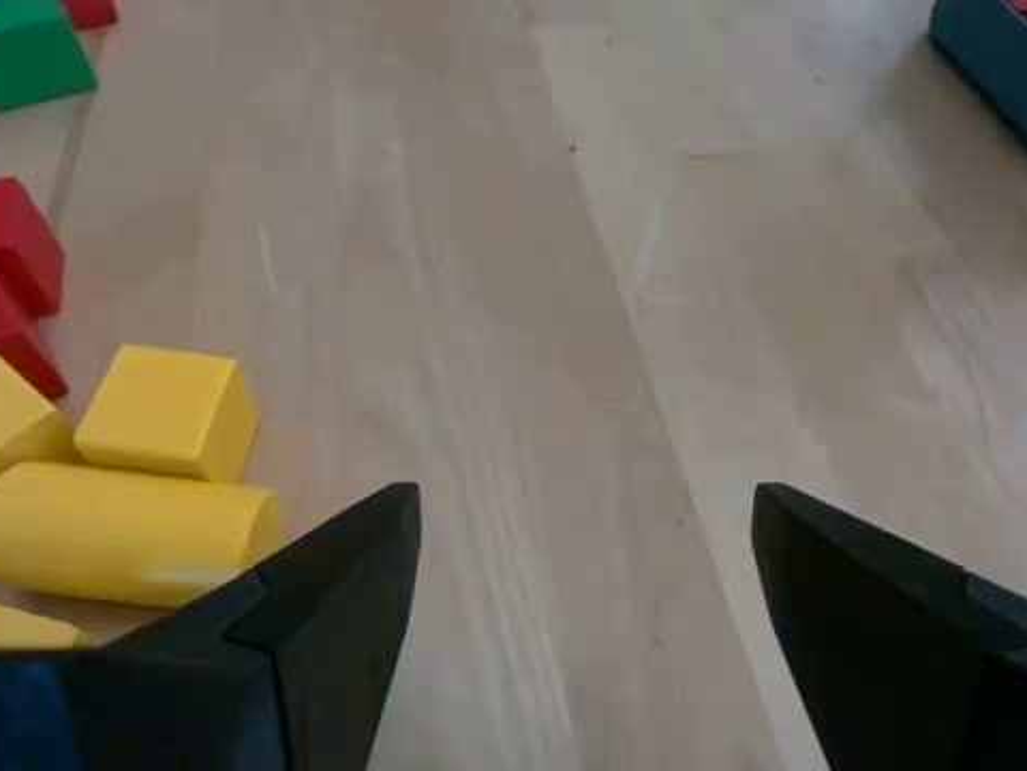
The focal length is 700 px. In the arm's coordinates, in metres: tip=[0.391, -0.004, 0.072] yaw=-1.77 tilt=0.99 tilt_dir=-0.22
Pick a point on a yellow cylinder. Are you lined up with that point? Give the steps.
Yellow cylinder: pixel (123, 532)
Where the gripper would land if lowered vertically: (556, 650)
Error right in the image: about -0.099 m
Error up in the image: about 0.016 m
Image right, in the arm's axes = (cos(yaw), sin(yaw)) = (cos(-1.77), sin(-1.77)) = (-0.198, -0.980)
Image up, in the arm's axes = (-sin(yaw), cos(yaw)) = (0.980, -0.198)
Move = error right * image right + error up * image up = -0.099 * (-0.198, -0.980) + 0.016 * (0.980, -0.198) = (0.035, 0.094) m
New position = tip + move = (0.391, -0.004) + (0.035, 0.094) = (0.426, 0.090) m
Distance to move = sqrt(0.035^2 + 0.094^2) = 0.100 m
Lined up (within 0.02 m)? 0.100 >= 0.02, so no
